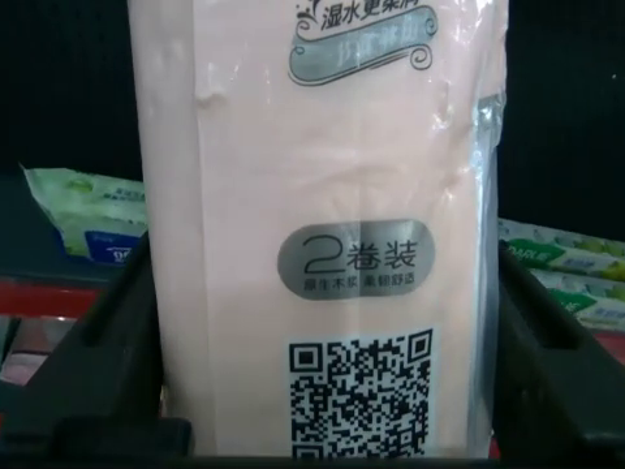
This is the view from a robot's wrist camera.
### Which is nearer to us in this shot, the spot at x=570, y=184 or the spot at x=623, y=86?
The spot at x=623, y=86.

### Depth-wise, how much farther is the spot at x=572, y=123 than the spot at x=607, y=334 (meters)?
0.140 meters.

### Can you tell how far the spot at x=121, y=61 is from the camera (meters)?
0.553 meters.

### From the camera's point of view, which is nearer: the spot at x=613, y=37 or the spot at x=524, y=136?
The spot at x=613, y=37.

### In the actual world, the spot at x=570, y=184 is how far from the spot at x=623, y=86 (meters)?
0.187 meters.

